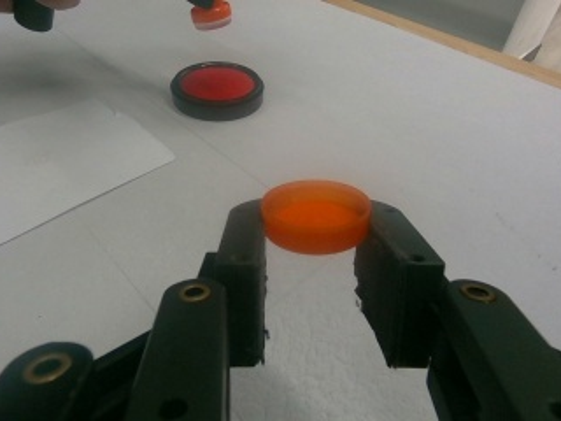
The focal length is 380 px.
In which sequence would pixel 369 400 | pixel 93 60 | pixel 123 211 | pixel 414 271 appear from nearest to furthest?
pixel 414 271, pixel 369 400, pixel 123 211, pixel 93 60

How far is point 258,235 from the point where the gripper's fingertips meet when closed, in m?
0.029

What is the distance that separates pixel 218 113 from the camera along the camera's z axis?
26.4 centimetres

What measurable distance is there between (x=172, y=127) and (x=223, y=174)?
0.062 m

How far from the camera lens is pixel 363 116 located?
0.940 ft

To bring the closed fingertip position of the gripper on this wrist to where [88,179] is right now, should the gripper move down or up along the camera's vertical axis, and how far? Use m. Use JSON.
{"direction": "up", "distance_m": 0.024}

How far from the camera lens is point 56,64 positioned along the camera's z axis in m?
0.313

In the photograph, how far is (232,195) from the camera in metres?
0.217

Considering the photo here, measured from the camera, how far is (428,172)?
0.243m

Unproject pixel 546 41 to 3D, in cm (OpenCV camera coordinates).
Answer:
(140.1, -89.4, 200.4)

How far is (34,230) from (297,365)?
0.145 metres

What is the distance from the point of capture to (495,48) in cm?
142.4

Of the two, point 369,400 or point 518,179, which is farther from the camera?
point 518,179

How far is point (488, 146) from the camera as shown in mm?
269

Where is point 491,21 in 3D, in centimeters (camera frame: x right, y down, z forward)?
(77.7, -69.4, 139.6)

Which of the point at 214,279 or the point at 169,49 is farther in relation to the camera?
the point at 169,49

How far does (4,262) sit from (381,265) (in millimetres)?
176

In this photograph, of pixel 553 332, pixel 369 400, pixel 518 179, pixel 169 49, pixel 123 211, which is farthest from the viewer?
pixel 169 49

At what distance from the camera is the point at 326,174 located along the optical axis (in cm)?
23.6

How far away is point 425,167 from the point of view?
247 mm

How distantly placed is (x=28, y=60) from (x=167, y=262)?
25.2cm

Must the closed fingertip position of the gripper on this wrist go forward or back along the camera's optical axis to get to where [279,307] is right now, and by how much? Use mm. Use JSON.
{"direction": "forward", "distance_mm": 56}

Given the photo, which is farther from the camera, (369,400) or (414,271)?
(369,400)

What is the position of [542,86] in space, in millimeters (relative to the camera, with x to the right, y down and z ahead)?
(238, -112, 345)

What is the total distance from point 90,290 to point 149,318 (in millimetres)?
32

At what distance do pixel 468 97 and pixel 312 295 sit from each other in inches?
9.63

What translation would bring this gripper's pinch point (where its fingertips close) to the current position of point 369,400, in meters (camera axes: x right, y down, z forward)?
(0.025, 0.065, 0.031)
